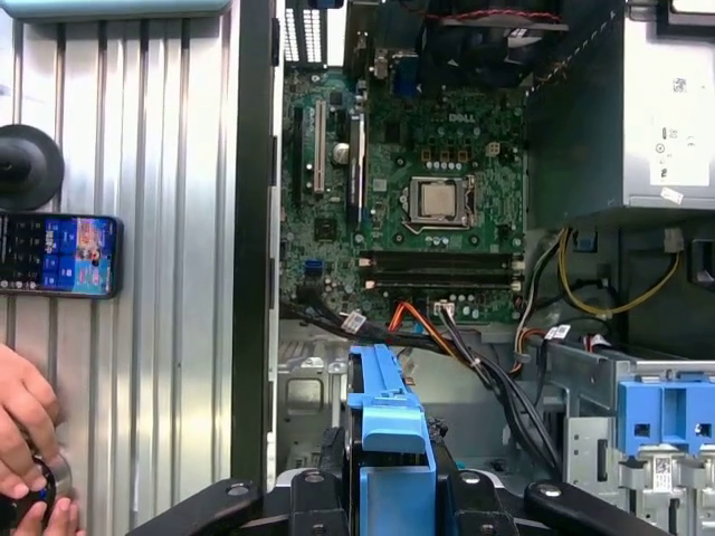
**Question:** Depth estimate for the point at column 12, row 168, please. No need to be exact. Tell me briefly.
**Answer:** Estimated at 40cm.

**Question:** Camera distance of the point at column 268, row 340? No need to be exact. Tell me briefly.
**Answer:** Approximately 27cm.

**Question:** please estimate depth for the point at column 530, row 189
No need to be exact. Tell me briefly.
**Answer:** Approximately 45cm.

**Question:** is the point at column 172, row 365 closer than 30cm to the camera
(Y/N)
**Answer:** N

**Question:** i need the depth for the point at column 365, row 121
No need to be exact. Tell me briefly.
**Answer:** Estimated at 36cm.

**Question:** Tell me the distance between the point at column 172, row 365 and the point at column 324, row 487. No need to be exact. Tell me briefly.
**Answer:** Best guess: 37cm.

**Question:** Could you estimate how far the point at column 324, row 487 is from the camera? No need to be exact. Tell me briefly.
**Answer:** 10cm, roughly.

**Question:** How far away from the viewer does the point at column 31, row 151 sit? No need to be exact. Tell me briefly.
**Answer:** Its depth is about 42cm.

